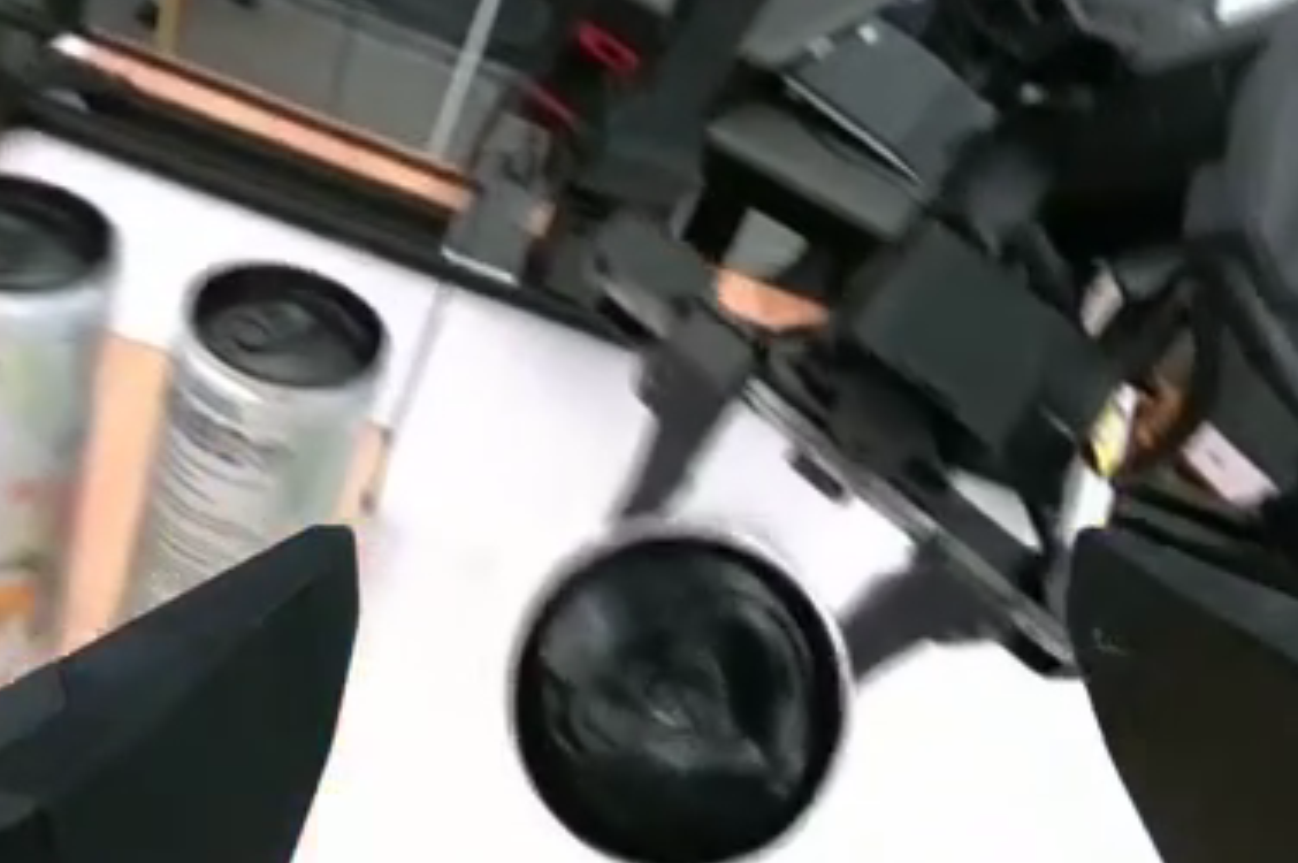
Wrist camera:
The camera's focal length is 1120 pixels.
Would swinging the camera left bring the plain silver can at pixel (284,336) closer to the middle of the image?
Yes
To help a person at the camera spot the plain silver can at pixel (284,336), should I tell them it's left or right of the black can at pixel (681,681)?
Left
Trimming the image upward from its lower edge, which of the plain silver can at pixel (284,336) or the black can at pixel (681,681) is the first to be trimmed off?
The black can
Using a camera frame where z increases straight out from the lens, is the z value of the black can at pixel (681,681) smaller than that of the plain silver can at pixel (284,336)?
Yes
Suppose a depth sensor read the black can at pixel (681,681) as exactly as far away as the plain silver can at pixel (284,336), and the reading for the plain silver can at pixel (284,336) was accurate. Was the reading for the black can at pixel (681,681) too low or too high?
Too high
